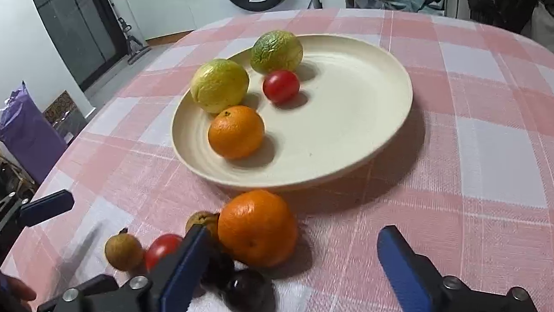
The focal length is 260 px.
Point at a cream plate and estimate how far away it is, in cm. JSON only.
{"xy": [345, 107], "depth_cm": 21.7}
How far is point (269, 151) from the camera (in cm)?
20.2
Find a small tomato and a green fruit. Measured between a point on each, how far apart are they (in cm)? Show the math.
Small tomato: pixel (280, 86), depth ≈ 22.2 cm
Green fruit: pixel (276, 51), depth ≈ 23.4 cm
Offset in the image plane ≈ 4.1 cm
Depth offset = 23.4 − 22.2 = 1.2 cm
Straight-line distance = √(offset in the image plane² + depth offset²) = √(4.1² + 1.2²) = 4.3 cm
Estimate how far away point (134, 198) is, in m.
0.203
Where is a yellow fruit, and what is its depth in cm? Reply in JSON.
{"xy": [220, 85], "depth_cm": 21.5}
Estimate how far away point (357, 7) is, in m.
1.447
